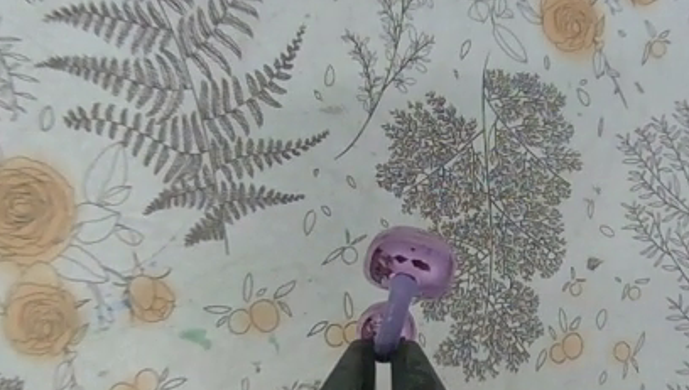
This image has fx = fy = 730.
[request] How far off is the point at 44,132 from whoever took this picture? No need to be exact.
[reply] 28 cm
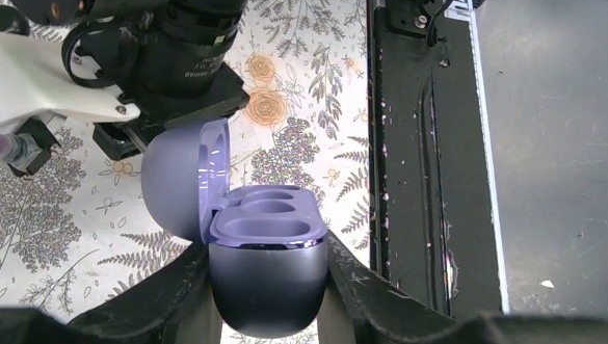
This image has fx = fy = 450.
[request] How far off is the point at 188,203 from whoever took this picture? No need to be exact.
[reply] 9 cm
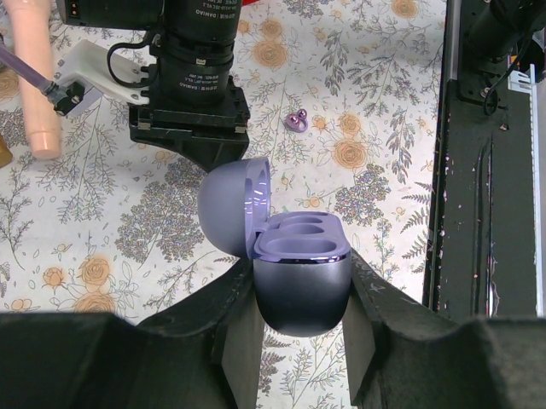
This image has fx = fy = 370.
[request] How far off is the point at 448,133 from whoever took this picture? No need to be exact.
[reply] 46 cm
